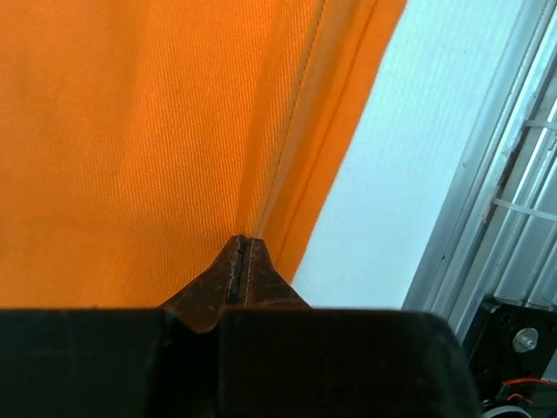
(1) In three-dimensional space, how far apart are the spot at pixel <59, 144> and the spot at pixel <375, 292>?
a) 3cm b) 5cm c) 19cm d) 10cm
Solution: c
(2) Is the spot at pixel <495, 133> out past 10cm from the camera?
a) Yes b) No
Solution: a
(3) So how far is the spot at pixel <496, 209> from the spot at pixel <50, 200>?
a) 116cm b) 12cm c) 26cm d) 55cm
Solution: c
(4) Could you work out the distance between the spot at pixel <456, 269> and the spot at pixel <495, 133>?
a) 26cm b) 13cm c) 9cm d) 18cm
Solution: c
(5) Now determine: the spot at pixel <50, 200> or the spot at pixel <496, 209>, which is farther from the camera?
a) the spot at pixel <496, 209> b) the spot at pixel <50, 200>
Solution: a
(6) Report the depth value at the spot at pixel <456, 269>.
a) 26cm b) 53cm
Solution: a
